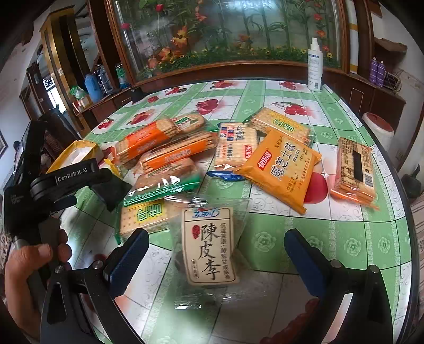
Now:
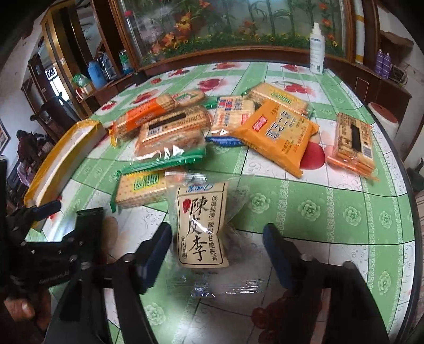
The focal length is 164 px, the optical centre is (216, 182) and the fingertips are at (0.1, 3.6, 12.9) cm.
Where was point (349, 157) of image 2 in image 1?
[352, 189]
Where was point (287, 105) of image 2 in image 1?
[289, 134]
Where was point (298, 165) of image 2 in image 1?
[302, 201]
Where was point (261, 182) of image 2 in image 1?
[266, 220]
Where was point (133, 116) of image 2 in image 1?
[135, 143]
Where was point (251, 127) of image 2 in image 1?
[256, 165]
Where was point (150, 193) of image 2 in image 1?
[155, 223]
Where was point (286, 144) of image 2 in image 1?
[291, 181]
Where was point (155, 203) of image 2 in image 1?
[160, 236]
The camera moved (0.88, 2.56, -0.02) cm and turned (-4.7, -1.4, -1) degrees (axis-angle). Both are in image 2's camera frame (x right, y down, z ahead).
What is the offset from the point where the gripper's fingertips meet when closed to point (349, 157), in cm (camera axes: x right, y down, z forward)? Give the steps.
In image 1: (352, 189)
Lens distortion: too large to triangulate
Depth ≈ 12.9 cm
Right of the camera ≈ 14.2 cm
Down from the camera ≈ -2.6 cm
Offset = (right, down, depth) − fingertips = (14.2, -2.6, 12.9) − (0.1, 3.6, 12.9) = (14.1, -6.2, 0.0) cm
Between the fingers? no
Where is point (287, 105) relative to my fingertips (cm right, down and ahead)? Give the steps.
In image 1: (289, 134)
Lens distortion: too large to triangulate
Depth ≈ 19.0 cm
Right of the camera ≈ 9.6 cm
Down from the camera ≈ -10.4 cm
Offset = (right, down, depth) − fingertips = (9.6, -10.4, 19.0) − (0.1, 3.6, 12.9) = (9.5, -14.0, 6.1) cm
Between the fingers? no
